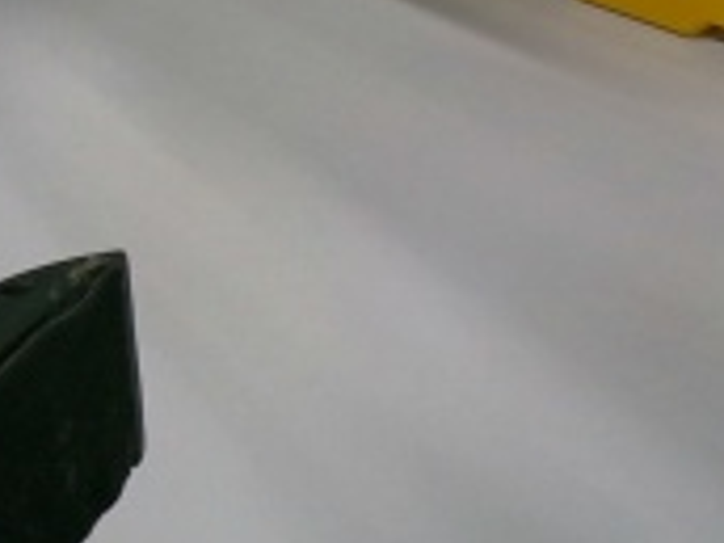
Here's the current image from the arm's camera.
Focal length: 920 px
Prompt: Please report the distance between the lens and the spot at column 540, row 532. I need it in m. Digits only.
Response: 0.190

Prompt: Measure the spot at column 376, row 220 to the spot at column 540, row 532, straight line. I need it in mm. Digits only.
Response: 108

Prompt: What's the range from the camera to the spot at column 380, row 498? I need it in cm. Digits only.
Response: 20.8

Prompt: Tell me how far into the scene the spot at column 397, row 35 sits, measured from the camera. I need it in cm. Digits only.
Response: 32.7

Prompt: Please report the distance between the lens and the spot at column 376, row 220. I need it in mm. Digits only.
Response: 267

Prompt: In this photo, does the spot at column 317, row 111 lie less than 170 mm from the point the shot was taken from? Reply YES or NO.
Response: NO

